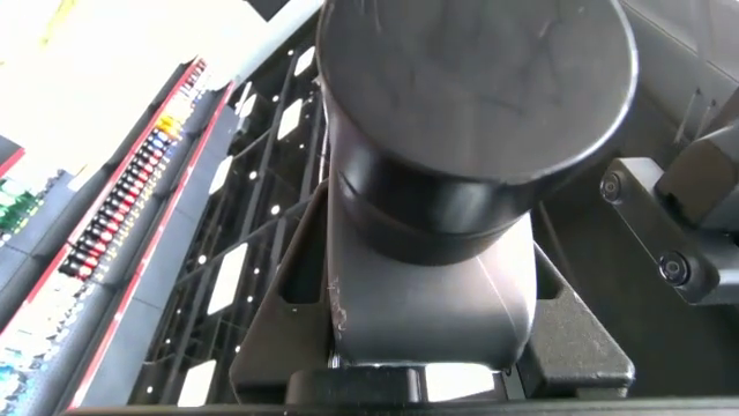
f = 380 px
<question>Depth estimate for pixel [707, 213], please. (in m) Round it. Use a full sentence.</question>
<answer>Along the camera's viewing axis, pixel [707, 213] is 0.18 metres out.</answer>
<question>closer one? pixel [40, 125] / pixel [637, 199]
Use a full sentence.</question>
<answer>Between pixel [40, 125] and pixel [637, 199], the one that comes first in depth is pixel [637, 199].</answer>
<question>Looking at this photo, what's the depth of pixel [698, 270], in m? Round it. Use a full sentence.</question>
<answer>Looking through the camera, pixel [698, 270] is about 0.18 metres away.</answer>
<question>what is distance between pixel [698, 270] and pixel [637, 199]
(in m) Round it. Use a full sentence.</question>
<answer>The distance separating pixel [698, 270] and pixel [637, 199] is roughly 0.05 metres.</answer>
<question>Say the depth of pixel [684, 188]. (in m) Round it. Use a full sentence.</question>
<answer>The range from the camera to pixel [684, 188] is 0.19 metres.</answer>
